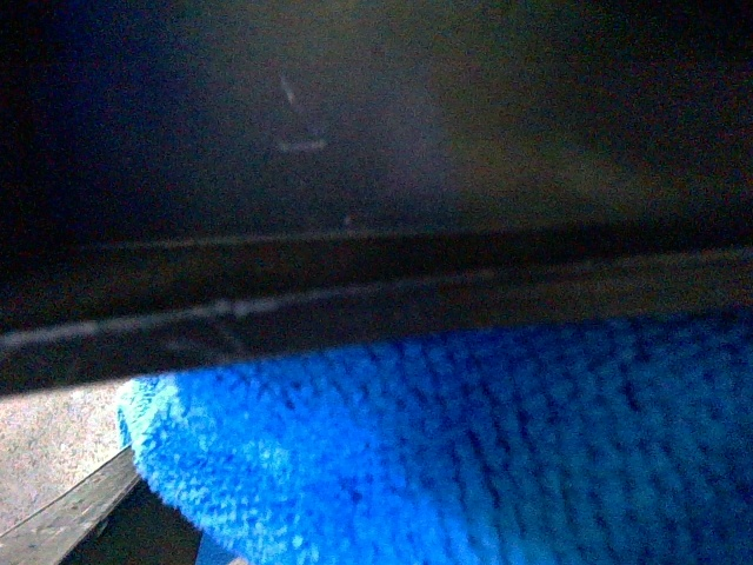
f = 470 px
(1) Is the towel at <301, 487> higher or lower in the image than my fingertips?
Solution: Lower.
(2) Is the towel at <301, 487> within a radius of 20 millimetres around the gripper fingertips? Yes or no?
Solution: No.
